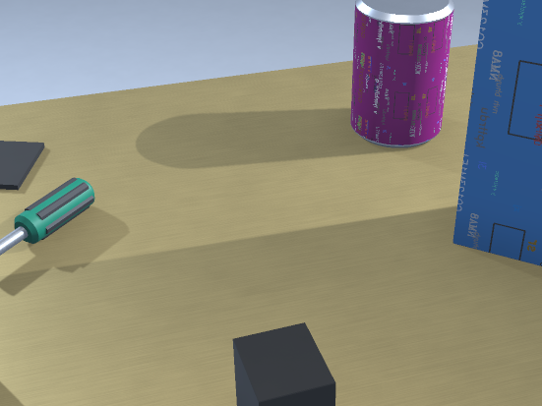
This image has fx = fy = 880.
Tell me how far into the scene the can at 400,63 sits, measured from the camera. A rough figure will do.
It's about 0.65 m away.

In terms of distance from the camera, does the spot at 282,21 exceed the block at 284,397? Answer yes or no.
Yes.

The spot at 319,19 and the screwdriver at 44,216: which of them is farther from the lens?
The spot at 319,19 is more distant.

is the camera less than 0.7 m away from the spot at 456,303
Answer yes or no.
Yes.

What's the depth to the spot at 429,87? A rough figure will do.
0.67 m from the camera.

